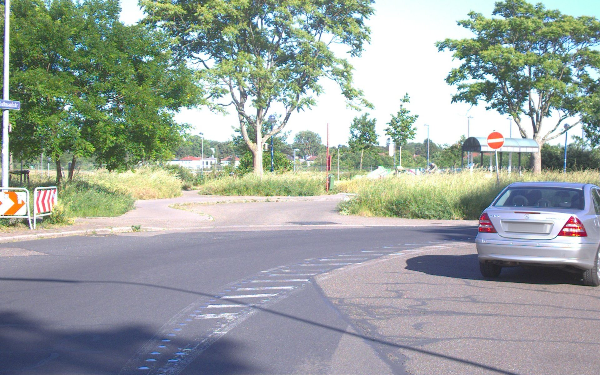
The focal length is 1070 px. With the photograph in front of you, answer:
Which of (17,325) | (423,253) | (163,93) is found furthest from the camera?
(163,93)

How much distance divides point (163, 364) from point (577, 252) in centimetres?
729

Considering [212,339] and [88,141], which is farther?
[88,141]

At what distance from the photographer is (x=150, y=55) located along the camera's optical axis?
32.2m

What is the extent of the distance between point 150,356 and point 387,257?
1031 cm

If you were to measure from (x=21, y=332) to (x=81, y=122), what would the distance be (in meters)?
21.1

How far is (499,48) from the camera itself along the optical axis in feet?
202

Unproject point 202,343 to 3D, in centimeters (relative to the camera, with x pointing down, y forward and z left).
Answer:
(138, 927, 83)

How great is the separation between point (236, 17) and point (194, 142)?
28.1m

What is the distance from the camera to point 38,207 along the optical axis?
29.2 metres

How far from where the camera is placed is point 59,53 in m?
33.7

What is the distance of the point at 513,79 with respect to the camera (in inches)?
2645

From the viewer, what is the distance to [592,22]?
202 ft

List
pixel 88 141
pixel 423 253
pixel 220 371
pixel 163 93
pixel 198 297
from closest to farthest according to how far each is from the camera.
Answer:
pixel 220 371, pixel 198 297, pixel 423 253, pixel 88 141, pixel 163 93

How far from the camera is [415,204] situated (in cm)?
3603

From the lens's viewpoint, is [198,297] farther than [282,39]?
No

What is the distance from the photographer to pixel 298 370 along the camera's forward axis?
813 centimetres

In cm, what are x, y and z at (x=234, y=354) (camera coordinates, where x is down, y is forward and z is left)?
(141, 889, 53)

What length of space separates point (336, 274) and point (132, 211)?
646 inches

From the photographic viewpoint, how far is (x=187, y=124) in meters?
33.5

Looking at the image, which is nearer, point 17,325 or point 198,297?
point 17,325

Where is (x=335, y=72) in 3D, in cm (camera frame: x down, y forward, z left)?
(-549, 5301, -186)

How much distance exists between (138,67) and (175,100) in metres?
1.85
